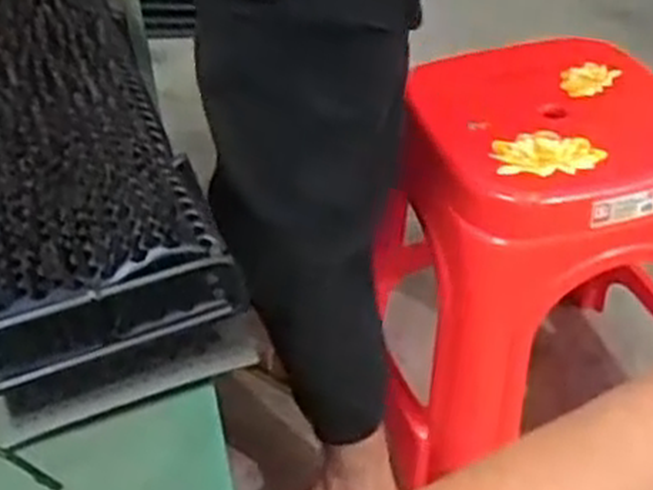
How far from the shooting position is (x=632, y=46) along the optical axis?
7.202 ft

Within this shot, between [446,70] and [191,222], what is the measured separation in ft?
2.010

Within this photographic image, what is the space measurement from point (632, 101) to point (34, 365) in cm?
74.5

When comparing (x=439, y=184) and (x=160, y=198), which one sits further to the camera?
(x=439, y=184)

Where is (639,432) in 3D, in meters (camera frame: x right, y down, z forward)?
(0.108, 0.064, 0.339)

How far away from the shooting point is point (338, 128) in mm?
785

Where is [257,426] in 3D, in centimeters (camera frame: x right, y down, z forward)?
(-9.2, 24.2, 133.8)

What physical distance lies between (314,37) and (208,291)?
251mm

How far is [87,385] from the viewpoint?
21.77 inches

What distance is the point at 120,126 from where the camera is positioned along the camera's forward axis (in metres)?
0.575

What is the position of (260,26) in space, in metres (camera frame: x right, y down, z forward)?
(-0.049, -0.163, 0.718)

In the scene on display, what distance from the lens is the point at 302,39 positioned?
0.721 m

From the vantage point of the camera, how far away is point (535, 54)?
3.742ft

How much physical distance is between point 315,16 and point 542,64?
48.4 centimetres

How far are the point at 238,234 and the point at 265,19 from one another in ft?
0.774

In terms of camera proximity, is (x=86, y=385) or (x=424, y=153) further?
(x=424, y=153)

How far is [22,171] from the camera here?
0.544 m

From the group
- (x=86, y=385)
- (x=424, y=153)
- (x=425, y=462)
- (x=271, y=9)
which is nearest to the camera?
(x=86, y=385)

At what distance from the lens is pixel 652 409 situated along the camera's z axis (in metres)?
0.345

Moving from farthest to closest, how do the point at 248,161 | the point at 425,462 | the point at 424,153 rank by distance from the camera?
the point at 425,462, the point at 424,153, the point at 248,161

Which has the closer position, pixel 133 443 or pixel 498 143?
pixel 133 443

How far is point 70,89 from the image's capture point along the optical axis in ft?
1.977

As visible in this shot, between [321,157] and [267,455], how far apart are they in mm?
606
